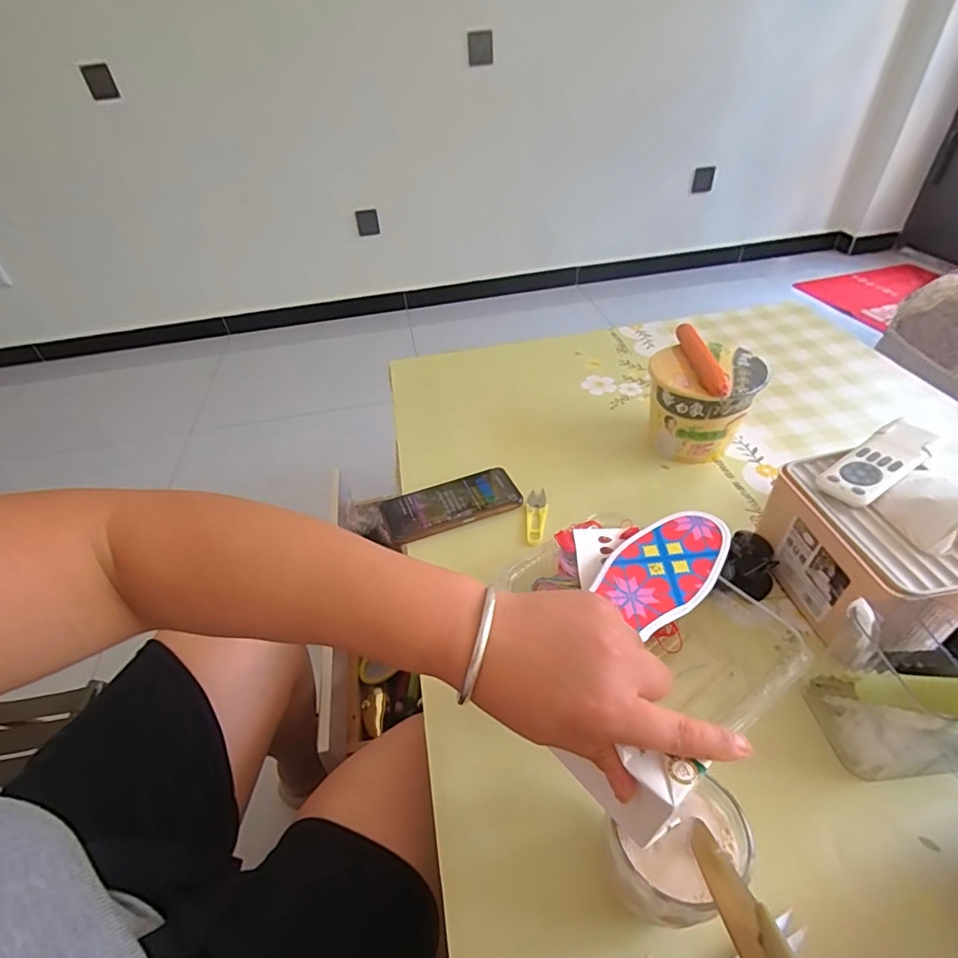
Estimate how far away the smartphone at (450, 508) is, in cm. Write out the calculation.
Opposite edges: (384, 527), (515, 484)
Real size parallel to the image plane ~ 16.7 cm
Apparent size = sqrt((515 - 384)**2 + (527 - 484)**2) = 138 px
Focal length ~ 510 px
Distance from the camera = focal length * real size / apparent size = 510 * 16.7 / 138 = 61.7 cm
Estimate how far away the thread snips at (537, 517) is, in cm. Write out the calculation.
Opposite edges: (535, 489), (535, 546)
Real size parallel to the image plane ~ 6.6 cm
Apparent size = 546 - 489 = 57 px
Distance from the camera = focal length * real size / apparent size = 510 * 6.6 / 57 = 59.1 cm
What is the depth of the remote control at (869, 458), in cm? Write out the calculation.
Opposite edges: (832, 497), (923, 429)
Real size parallel to the image plane ~ 10.3 cm
Apparent size = sqrt((923 - 832)**2 + (497 - 429)**2) = 114 px
Distance from the camera = focal length * real size / apparent size = 510 * 10.3 / 114 = 46.1 cm
